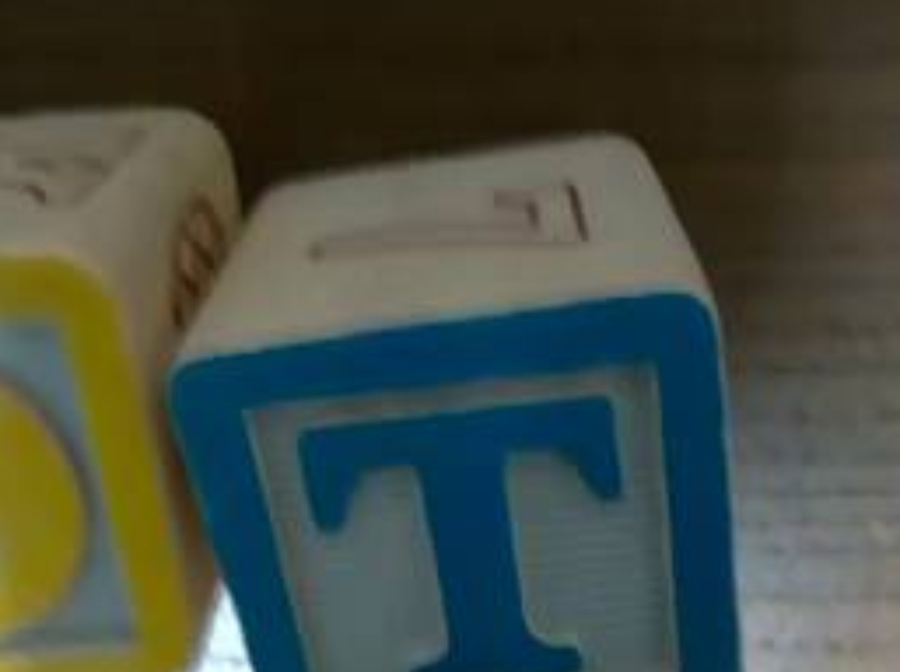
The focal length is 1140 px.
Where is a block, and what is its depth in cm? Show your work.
Location: (450, 386)
Endpoints: (201, 492), (724, 414)
Span in the image = √((724 - 201)² + (492 - 414)²) = 529 px
Real span ≈ 2.9 cm
Depth = focal length · real span / span in the image = 1140 · 2.9 / 529 = 6.2 cm
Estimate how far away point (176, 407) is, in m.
0.061
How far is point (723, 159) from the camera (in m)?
0.087
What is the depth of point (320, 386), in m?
0.060
